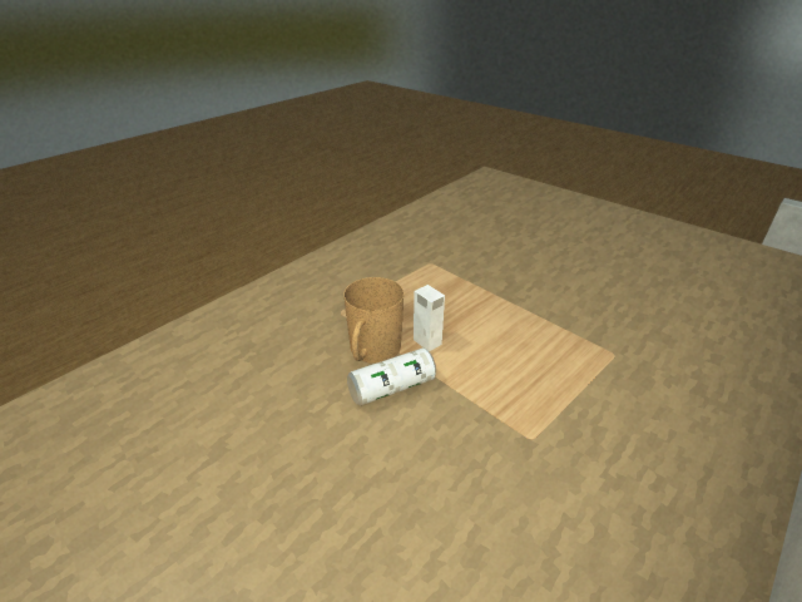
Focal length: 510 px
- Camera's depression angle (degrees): 35 deg
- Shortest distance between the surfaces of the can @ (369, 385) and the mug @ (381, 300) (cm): 2.2 centimeters
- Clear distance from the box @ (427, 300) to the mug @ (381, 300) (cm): 2.0 centimeters
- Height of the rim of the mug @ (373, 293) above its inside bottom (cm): 10.4 centimeters
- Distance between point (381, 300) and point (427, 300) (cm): 10.3 centimeters
